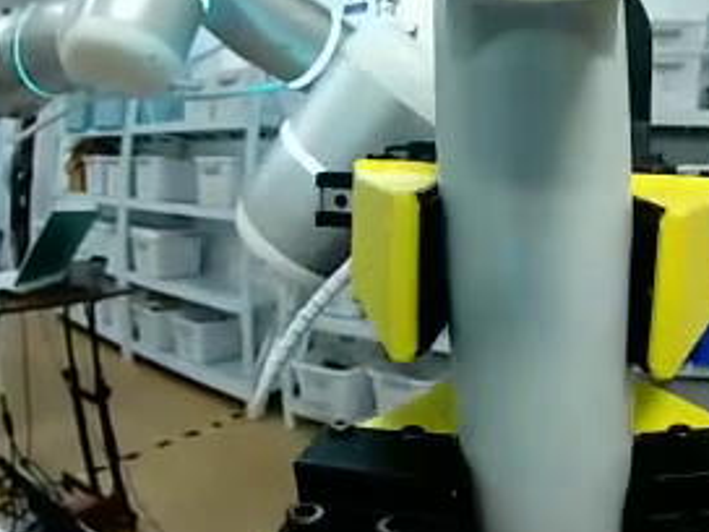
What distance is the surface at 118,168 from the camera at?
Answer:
Around 3.270 m.
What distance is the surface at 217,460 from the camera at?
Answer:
Around 2.140 m.
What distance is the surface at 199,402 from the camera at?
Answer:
Around 2.743 m.
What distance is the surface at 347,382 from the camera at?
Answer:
Around 2.231 m.
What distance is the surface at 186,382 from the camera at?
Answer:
Around 3.034 m.
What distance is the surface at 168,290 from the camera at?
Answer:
Around 2.944 m.
